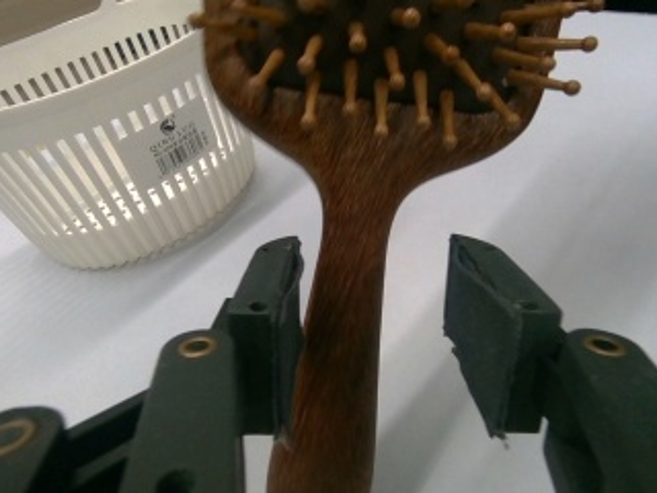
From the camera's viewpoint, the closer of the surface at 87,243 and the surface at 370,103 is the surface at 370,103.
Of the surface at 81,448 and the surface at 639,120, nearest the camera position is the surface at 81,448.
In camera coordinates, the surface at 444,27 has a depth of 3.1 inches.
